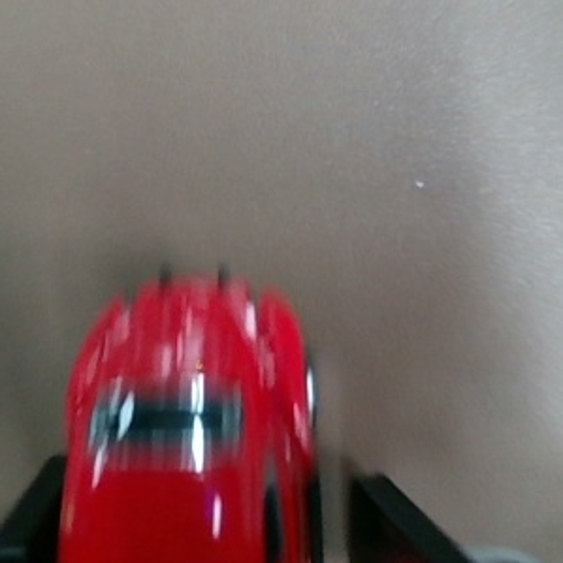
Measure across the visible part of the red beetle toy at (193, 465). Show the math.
Physical size ≈ 4.4 cm
Opposite edges: (68, 465), (315, 465)
Apparent size = 315 - 68 = 247 px
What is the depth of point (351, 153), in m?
0.14
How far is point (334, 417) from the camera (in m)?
0.14
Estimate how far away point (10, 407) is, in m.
0.15
